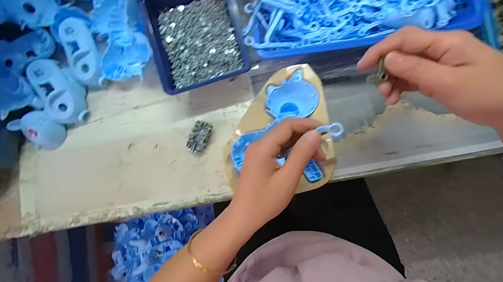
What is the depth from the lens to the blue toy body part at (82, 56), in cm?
39.1
